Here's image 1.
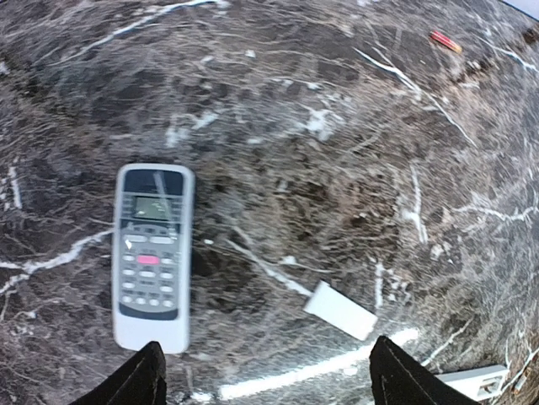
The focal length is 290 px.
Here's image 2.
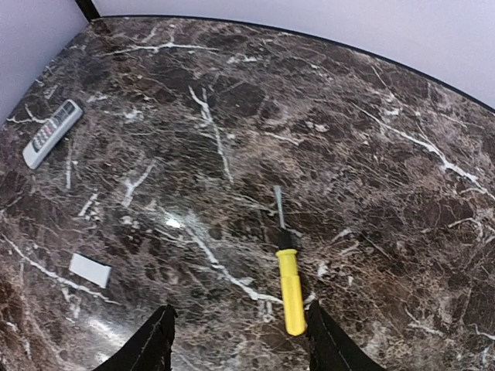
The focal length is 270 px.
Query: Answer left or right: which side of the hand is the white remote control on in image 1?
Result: left
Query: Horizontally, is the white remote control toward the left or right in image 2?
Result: left
